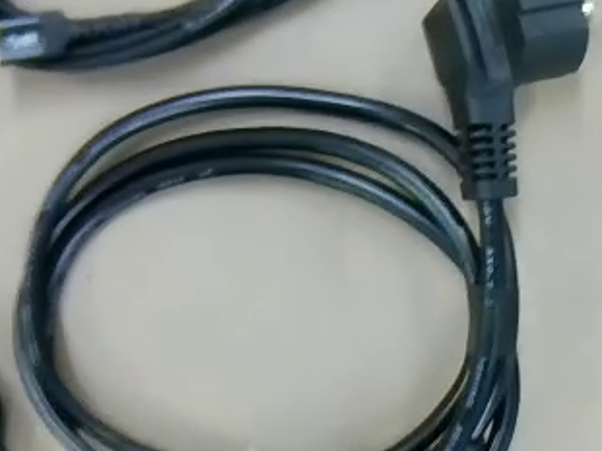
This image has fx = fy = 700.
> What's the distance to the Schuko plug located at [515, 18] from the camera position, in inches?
6.5 inches
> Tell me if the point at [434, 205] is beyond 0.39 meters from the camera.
no
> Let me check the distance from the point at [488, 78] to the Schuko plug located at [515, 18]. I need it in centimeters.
1.7 centimeters
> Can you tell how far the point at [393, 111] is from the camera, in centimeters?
20.0 centimeters
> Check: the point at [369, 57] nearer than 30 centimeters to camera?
yes
